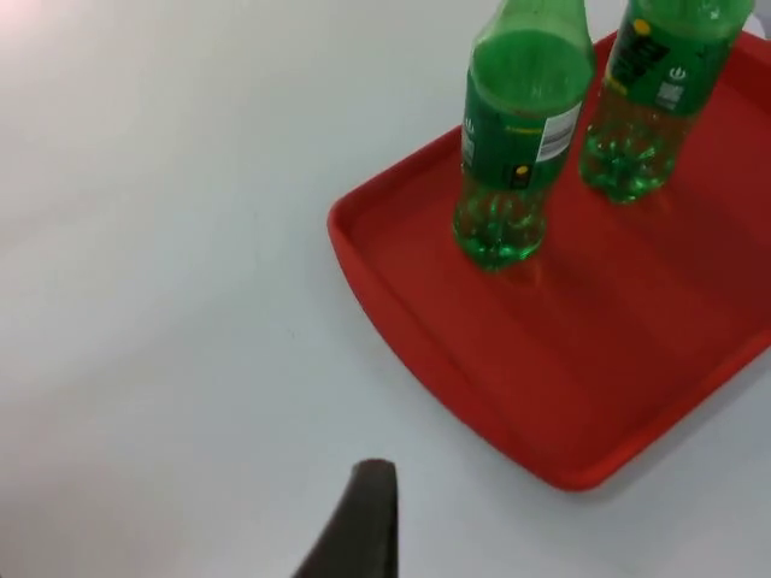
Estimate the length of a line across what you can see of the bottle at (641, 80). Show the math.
True size ≈ 6.1 cm
Edges: (608, 64), (701, 109)
Size in pixels = sqrt((701 - 608)^2 + (109 - 64)^2) = 103 px
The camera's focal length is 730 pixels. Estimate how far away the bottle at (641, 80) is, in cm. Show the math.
Distance from the camera = focal length * true size / size in pixels = 730 * 6.1 / 103 = 43.2 cm
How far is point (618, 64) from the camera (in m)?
0.440
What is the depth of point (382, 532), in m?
0.088
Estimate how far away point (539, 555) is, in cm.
41.9
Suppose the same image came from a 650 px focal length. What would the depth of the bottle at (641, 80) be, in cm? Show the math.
Distance from the camera = focal length * true size / size in pixels = 650 * 6.1 / 103 = 38.5 cm
